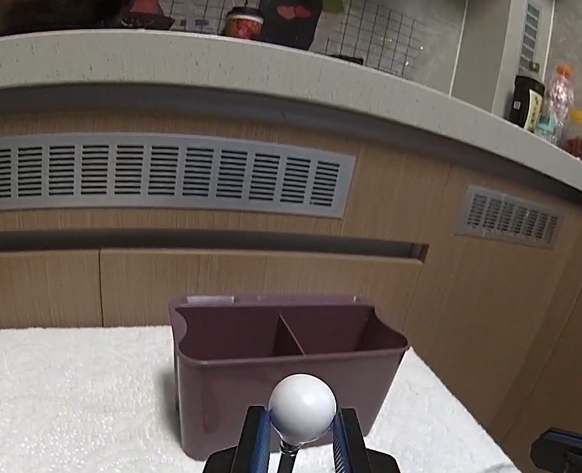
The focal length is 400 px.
Is the spot at x=161, y=208 more than 50 centimetres from where the picture was taken?
Answer: no
Which is more close to camera, the spot at x=292, y=292 or the spot at x=473, y=41?
Answer: the spot at x=292, y=292
How far is the spot at x=127, y=333 from where the picture was taken? A rough figure will do.
Answer: ~43 centimetres
How far away does the spot at x=250, y=241 sit from the point where this was shot? A rough figure will do.
Answer: ~48 centimetres
Measured from the camera, is the spot at x=144, y=165 farther than the spot at x=529, y=362?
Answer: no
How far from the spot at x=250, y=241 is the spot at x=473, y=41? A rough figure will do.
Answer: ~101 centimetres
